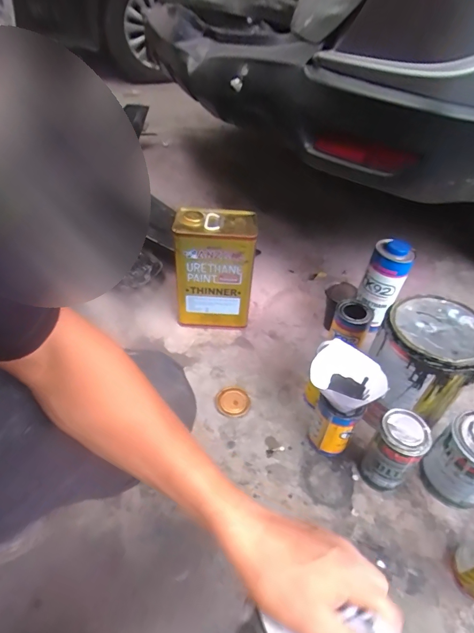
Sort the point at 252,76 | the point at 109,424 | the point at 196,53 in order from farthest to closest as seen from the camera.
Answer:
the point at 196,53 > the point at 252,76 > the point at 109,424

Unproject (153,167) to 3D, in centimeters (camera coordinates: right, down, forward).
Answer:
(-33.6, -60.1, 153.0)

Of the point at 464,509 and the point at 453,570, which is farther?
the point at 464,509

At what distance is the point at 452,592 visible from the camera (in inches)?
20.70

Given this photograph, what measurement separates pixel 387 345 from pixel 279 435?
24.8 cm

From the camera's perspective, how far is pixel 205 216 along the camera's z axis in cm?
77.2

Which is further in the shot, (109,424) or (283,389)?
(283,389)

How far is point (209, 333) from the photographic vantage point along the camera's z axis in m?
0.880

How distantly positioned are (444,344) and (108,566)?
60.2cm

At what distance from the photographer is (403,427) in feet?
1.824

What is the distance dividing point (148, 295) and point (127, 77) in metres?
1.957

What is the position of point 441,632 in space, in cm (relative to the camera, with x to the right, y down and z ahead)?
(26.7, 41.4, 49.7)

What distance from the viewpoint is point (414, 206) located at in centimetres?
98.3

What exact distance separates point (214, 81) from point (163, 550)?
0.903m

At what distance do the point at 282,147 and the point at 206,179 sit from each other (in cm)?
70.3

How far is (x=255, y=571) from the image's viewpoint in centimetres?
28.1

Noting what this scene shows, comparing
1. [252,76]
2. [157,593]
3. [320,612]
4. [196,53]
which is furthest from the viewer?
[196,53]

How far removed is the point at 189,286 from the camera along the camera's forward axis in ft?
2.652

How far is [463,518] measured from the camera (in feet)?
1.980

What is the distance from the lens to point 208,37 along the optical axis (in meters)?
0.855

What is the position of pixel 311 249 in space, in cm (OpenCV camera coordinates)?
(22.8, -20.3, 115.6)

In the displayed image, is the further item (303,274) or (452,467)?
(303,274)

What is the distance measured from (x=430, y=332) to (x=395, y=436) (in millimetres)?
179
